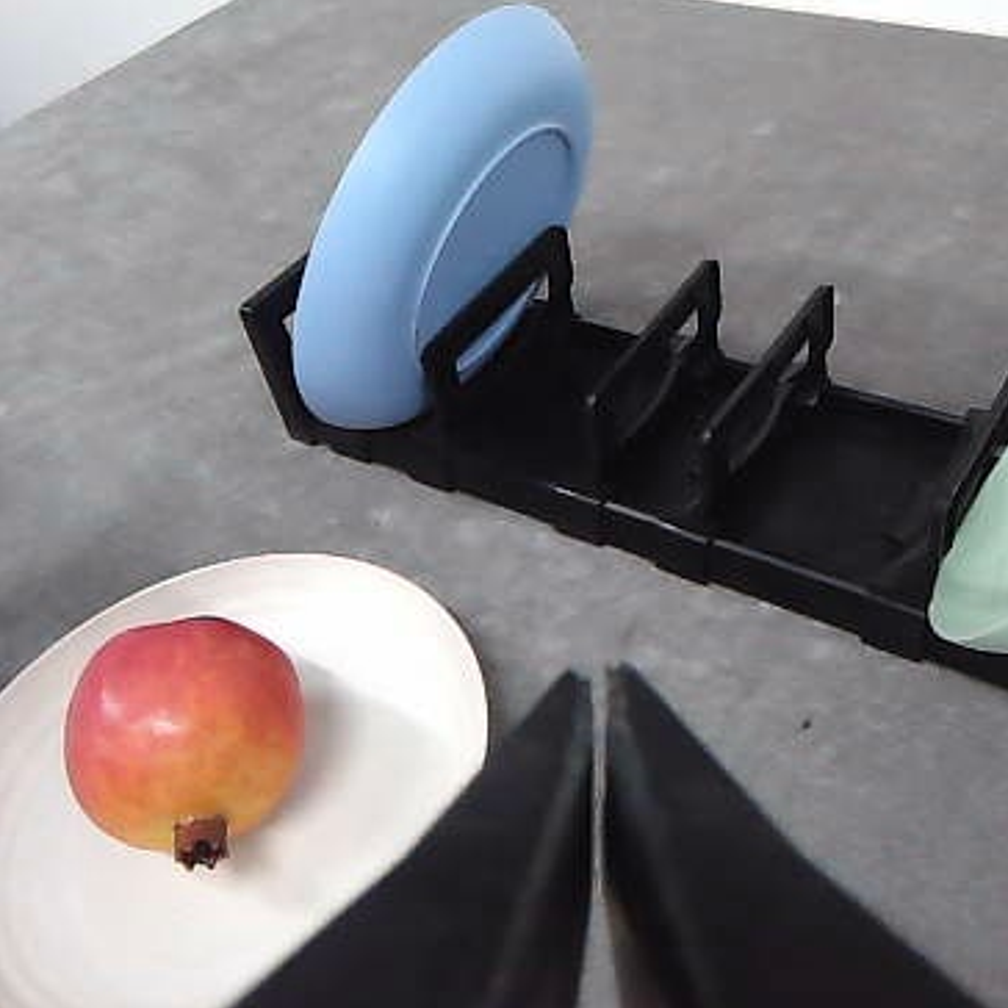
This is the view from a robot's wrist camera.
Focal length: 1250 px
1. I'm curious how wide the pomegranate is.
[A] 0.035 m [B] 0.078 m [C] 0.052 m [D] 0.116 m
B
